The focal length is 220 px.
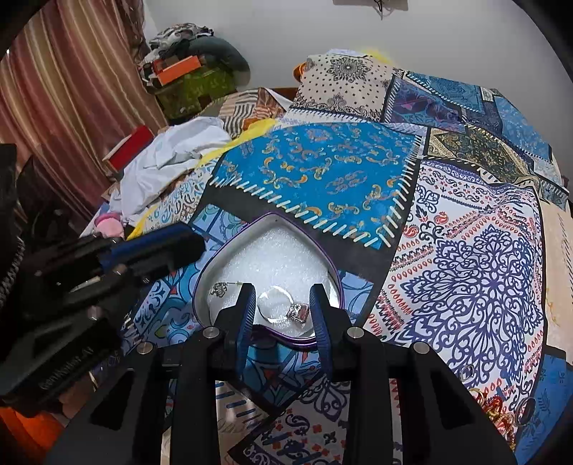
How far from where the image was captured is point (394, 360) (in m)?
0.064

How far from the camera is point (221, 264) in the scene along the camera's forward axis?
16.3 cm

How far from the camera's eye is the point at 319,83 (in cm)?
43.1

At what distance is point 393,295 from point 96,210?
5.797 feet

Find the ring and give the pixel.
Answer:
(287, 311)

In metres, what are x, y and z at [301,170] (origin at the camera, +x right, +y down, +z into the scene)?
(0.024, -0.072, 0.233)

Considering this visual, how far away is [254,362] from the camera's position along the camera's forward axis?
0.450ft

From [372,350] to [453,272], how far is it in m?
0.112

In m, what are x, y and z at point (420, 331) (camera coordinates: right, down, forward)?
(0.080, 0.053, 0.098)

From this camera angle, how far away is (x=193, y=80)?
1.067 m

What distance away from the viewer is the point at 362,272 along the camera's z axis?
0.534ft

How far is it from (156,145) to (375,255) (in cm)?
79.1

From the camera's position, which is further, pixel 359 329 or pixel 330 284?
pixel 330 284

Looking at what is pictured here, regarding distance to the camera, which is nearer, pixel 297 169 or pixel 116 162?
pixel 297 169

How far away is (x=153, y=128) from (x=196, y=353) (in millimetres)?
1821

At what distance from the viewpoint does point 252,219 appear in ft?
0.685

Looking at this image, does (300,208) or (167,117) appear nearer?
(300,208)

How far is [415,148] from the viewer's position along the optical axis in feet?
0.841
